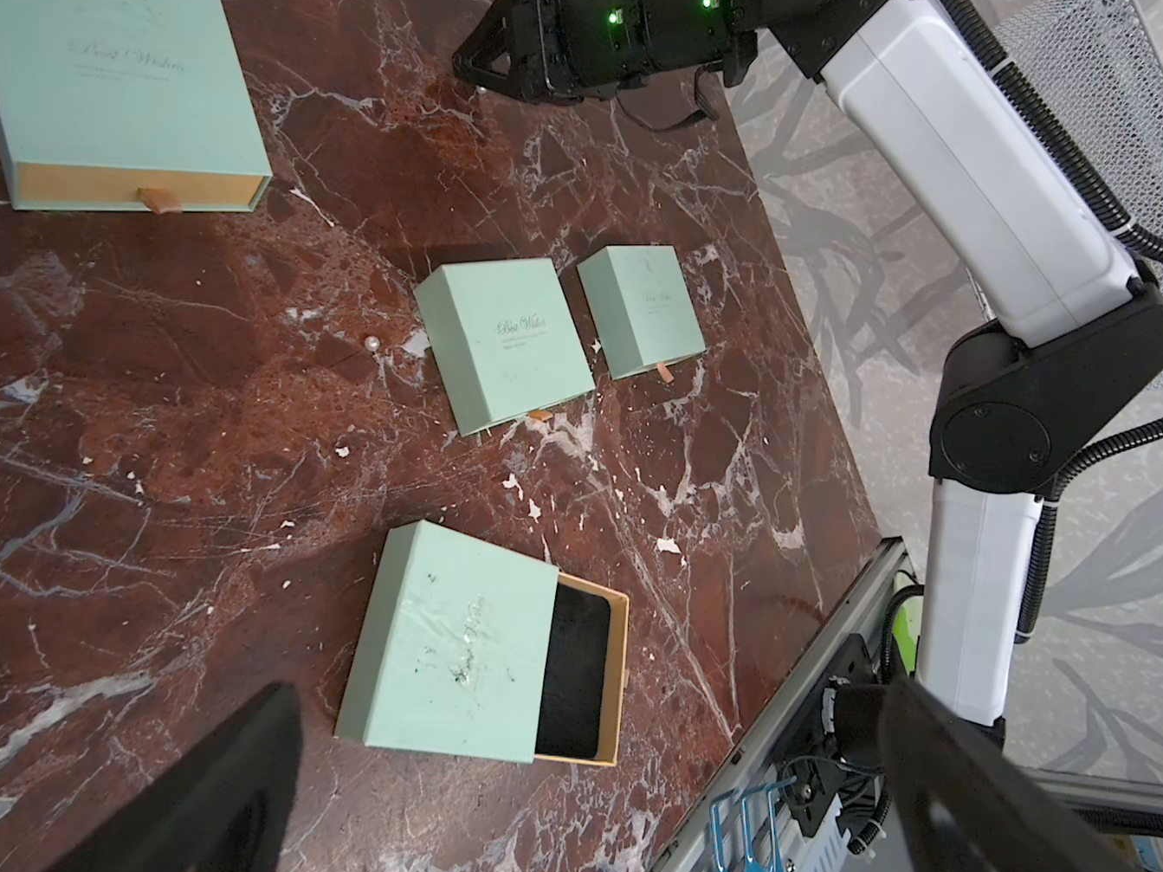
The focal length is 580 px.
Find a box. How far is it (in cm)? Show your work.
Location: (509, 357)
Edge pixels: (477, 262), (528, 412)
Apparent span = √((528 − 477)² + (412 − 262)²) = 158 px
True span ≈ 9.1 cm
Distance = focal length × true span ÷ apparent span = 580 × 9.1 ÷ 158 = 33.4 cm
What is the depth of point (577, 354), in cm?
39.3
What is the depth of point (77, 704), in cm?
21.3
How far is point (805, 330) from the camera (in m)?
0.75
